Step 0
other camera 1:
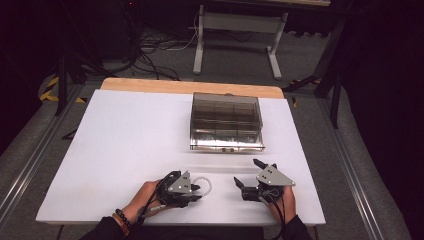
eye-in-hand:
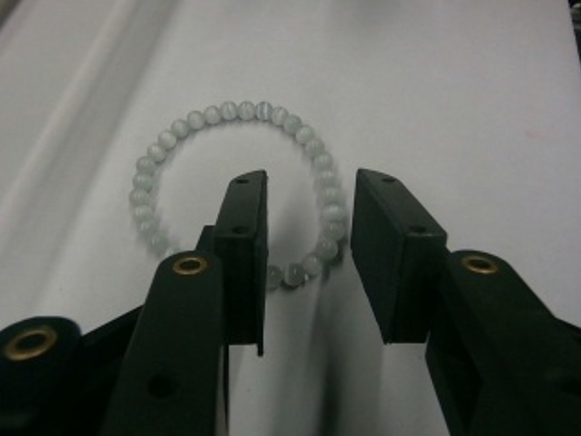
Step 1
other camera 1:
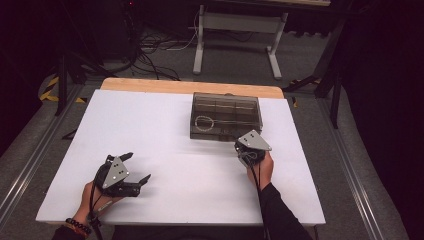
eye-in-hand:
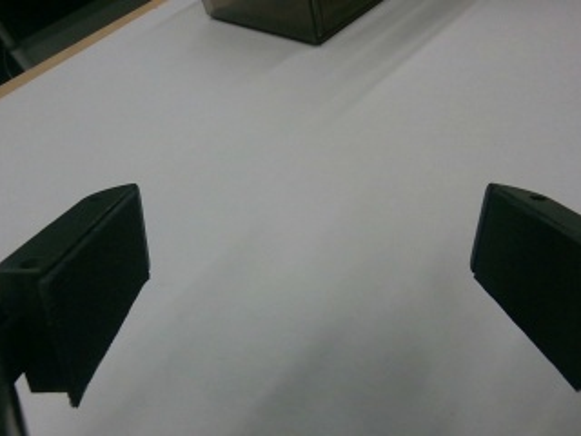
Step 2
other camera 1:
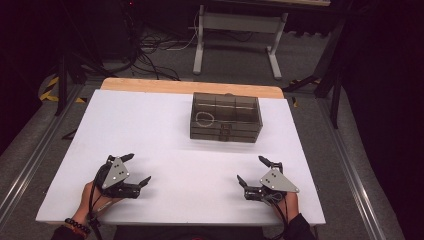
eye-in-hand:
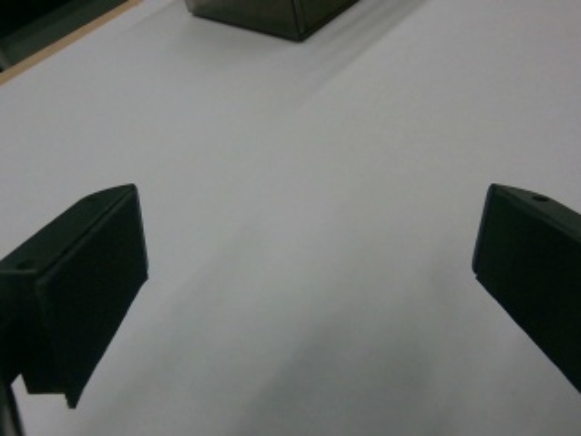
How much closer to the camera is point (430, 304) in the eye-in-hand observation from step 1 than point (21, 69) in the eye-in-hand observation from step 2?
22.4 cm

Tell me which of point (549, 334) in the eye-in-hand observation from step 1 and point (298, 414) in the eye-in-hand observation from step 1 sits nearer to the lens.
point (549, 334) in the eye-in-hand observation from step 1

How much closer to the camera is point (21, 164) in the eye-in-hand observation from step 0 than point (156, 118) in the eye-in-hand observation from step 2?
11.2 cm

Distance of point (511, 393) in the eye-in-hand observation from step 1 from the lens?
about 10.7 cm

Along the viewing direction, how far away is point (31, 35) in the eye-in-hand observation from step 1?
about 142.3 cm

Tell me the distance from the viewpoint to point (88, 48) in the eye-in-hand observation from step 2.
about 35.0 cm

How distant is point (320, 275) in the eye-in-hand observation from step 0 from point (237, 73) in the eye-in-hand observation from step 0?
about 8.1 cm

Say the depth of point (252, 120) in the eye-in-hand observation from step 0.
about 13.2 cm

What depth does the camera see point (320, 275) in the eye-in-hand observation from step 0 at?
about 10.7 cm

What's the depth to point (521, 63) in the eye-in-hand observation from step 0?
about 13.5 cm

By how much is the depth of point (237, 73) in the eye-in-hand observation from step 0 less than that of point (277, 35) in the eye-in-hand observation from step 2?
13.2 cm

